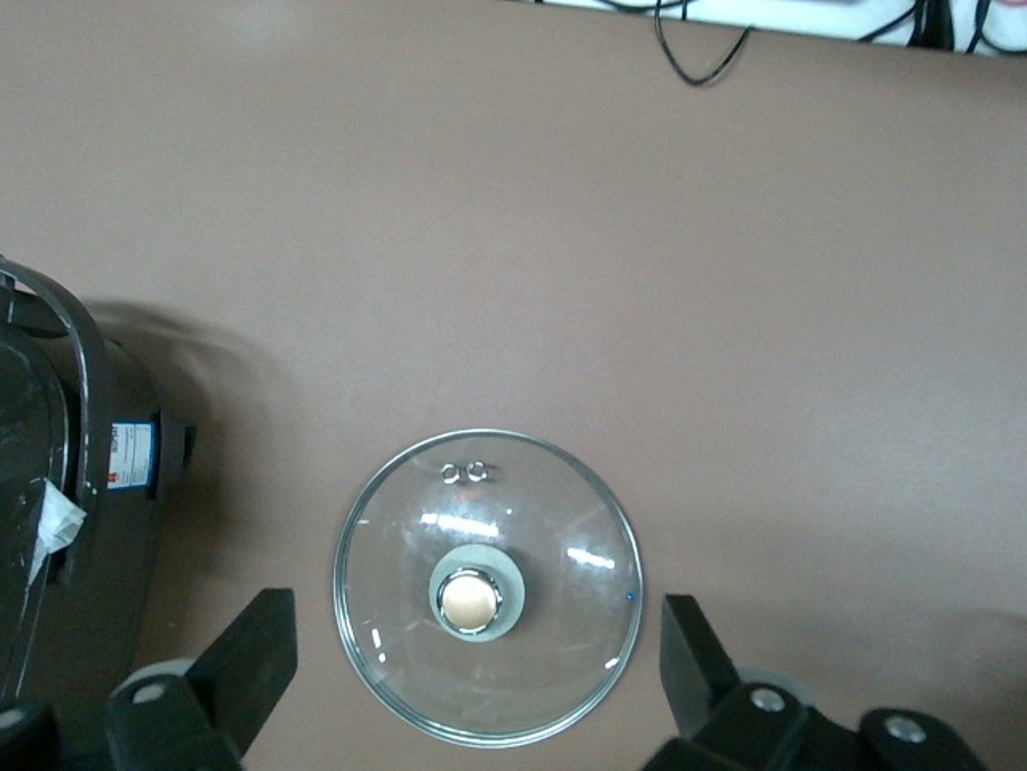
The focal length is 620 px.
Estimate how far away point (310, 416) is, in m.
0.510
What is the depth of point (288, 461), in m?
0.508
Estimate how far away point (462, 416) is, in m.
0.496
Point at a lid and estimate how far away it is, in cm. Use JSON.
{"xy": [490, 571], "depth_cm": 45.0}
